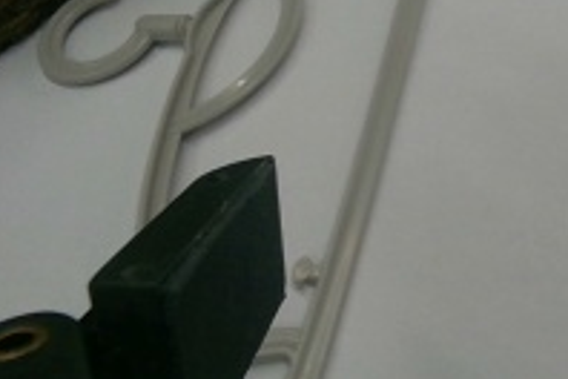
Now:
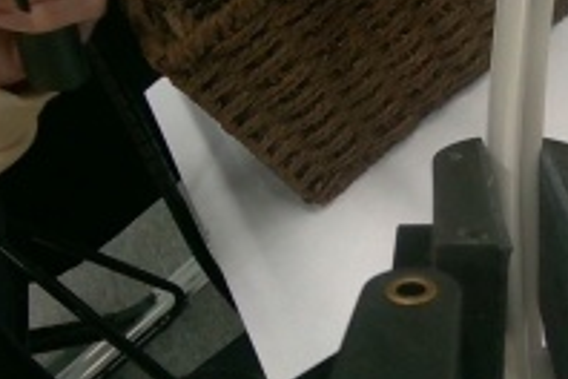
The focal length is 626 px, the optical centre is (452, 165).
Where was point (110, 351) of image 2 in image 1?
out of view
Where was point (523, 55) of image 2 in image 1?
moved
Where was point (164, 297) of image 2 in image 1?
out of view
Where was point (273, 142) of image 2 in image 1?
out of view
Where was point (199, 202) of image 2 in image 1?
out of view
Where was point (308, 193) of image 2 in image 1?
out of view
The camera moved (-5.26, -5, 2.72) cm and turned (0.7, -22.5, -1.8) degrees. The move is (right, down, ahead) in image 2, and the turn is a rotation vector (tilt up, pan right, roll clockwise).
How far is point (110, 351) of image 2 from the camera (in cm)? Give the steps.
Same point in image 1: out of view, so can't triangulate
Depth ≈ 134.2 cm
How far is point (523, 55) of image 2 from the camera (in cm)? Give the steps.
Same point in image 1: it moved, so can't triangulate
Depth ≈ 8.3 cm
